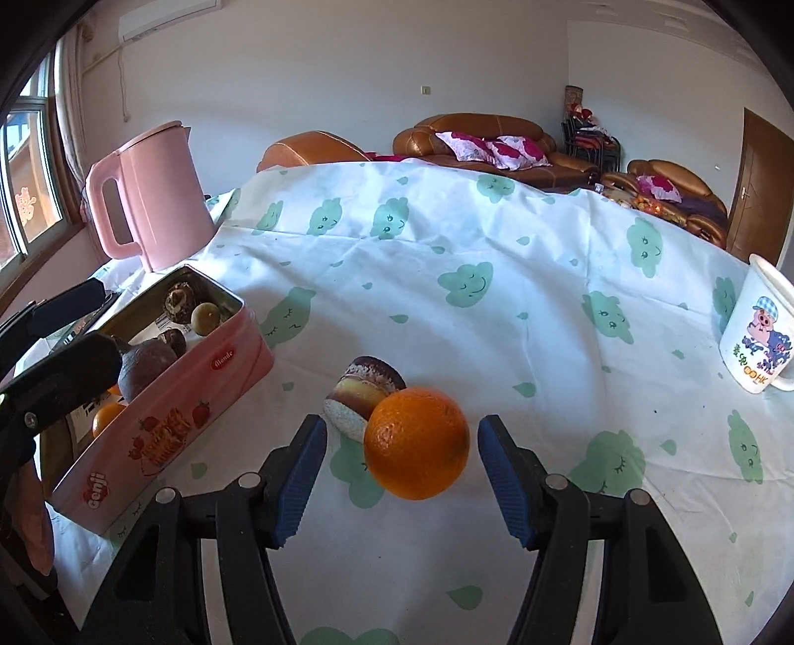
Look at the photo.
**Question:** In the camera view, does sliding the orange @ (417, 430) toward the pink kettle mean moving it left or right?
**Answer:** Left.

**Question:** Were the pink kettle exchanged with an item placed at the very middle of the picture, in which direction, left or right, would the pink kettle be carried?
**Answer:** Right.

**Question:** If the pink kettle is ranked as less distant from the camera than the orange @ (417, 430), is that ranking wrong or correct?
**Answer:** Wrong.

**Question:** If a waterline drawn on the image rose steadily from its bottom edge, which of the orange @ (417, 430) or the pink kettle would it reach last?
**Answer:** The pink kettle.

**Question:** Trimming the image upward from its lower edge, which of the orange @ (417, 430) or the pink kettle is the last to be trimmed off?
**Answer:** The pink kettle.

